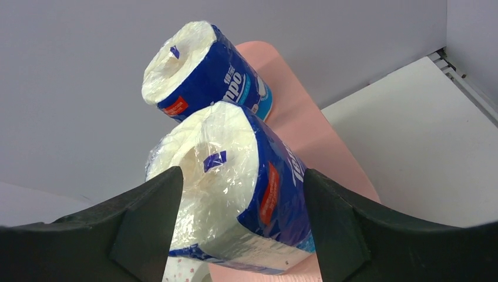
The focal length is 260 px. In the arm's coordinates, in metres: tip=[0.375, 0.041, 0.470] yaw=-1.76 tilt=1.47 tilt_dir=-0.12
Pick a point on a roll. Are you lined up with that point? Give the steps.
Roll: pixel (199, 73)
Spot straight below the gripper: (241, 171)
Gap right in the picture ≈ -0.046 m
Gap up in the picture ≈ 0.109 m
Picture right, in the arm's axes = (cos(yaw), sin(yaw)) = (cos(-1.76), sin(-1.76)) = (-0.188, -0.982)
Picture up, in the arm's axes = (-sin(yaw), cos(yaw)) = (0.982, -0.188)
Move = gap right × picture right + gap up × picture up = -0.046 × (-0.188, -0.982) + 0.109 × (0.982, -0.188) = (0.116, 0.025) m
New position = tip + move = (0.375, 0.041) + (0.116, 0.025) = (0.491, 0.066) m
Distance to move = √(0.116² + 0.025²) = 0.119 m
Lined up (within 0.02 m)? 0.119 ≥ 0.02, so no
